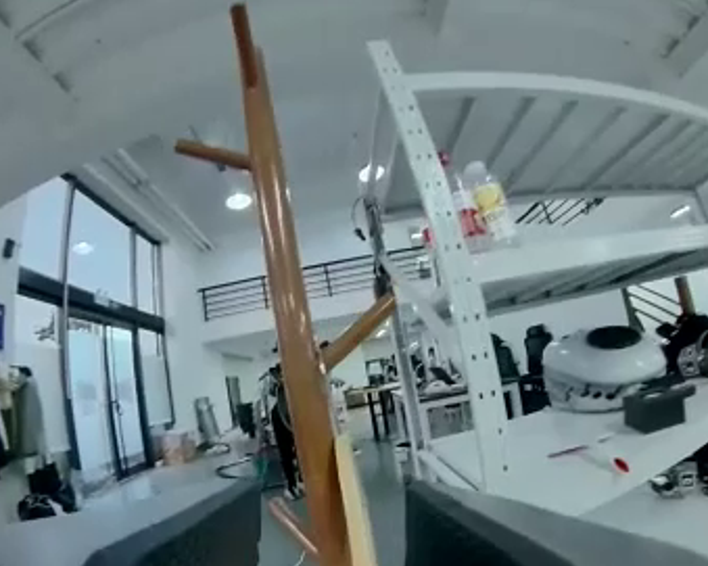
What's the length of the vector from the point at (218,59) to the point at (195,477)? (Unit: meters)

Roughly 4.282 m.

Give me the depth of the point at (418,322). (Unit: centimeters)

About 105.7 cm from the camera.

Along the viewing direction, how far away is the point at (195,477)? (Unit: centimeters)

Approximately 325.8 cm.

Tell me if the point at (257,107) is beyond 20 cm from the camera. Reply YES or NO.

YES.

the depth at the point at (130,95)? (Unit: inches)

Maybe 47.5 in.

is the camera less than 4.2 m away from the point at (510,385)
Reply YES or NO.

YES.

